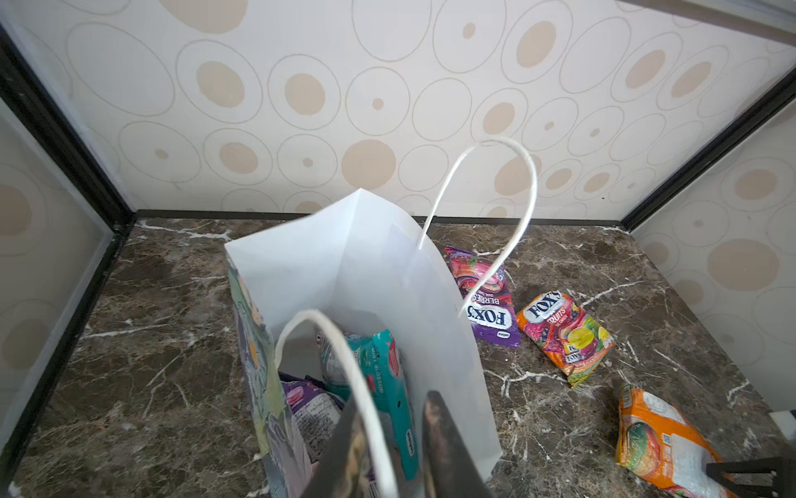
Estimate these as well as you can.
From fingertips to the purple pouch located at (490,308), what's the distance?
(1) 0.413 metres (2) 0.209 metres (3) 0.816 metres
1

